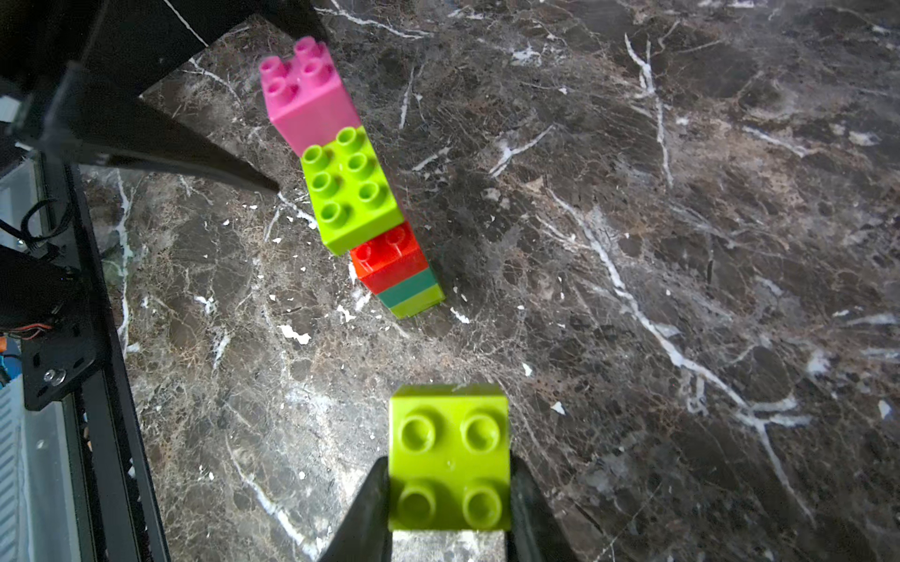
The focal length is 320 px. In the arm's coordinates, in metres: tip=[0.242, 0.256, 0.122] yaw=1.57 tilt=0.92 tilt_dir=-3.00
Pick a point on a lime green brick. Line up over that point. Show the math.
Lime green brick: at (448, 455)
Where the gripper would land: (448, 468)
Gap right in the picture ≈ 0.003 m
Gap up in the picture ≈ 0.003 m
Picture right, in the arm's axes = (cos(yaw), sin(yaw)) = (cos(1.57), sin(1.57)) = (0.001, 1.000)
Picture up, in the arm's axes = (-sin(yaw), cos(yaw)) = (-1.000, 0.001)
Move = gap right · picture right + gap up · picture up = 0.003 · (0.001, 1.000) + 0.003 · (-1.000, 0.001) = (-0.003, 0.003) m
Goal = tip + move = (0.242, 0.256) + (-0.003, 0.003) = (0.239, 0.259) m
Length of the move = √((-0.003)² + 0.003²) = 0.004 m
Lined up before the move (within 0.02 m)? 0.004 < 0.02, so yes
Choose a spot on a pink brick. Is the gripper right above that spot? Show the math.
Pink brick: at (311, 108)
Where the gripper would land: (448, 468)
Gap right in the picture ≈ -0.051 m
Gap up in the picture ≈ 0.119 m
Picture right, in the arm's axes = (cos(yaw), sin(yaw)) = (cos(1.57), sin(1.57)) = (0.001, 1.000)
Picture up, in the arm's axes = (-sin(yaw), cos(yaw)) = (-1.000, 0.001)
Move = gap right · picture right + gap up · picture up = -0.051 · (0.001, 1.000) + 0.119 · (-1.000, 0.001) = (-0.119, -0.051) m
Goal = tip + move = (0.242, 0.256) + (-0.119, -0.051) = (0.123, 0.205) m
Length of the move = √((-0.119)² + (-0.051)²) = 0.129 m
Lined up (within 0.02 m)? 0.129 ≥ 0.02, so no
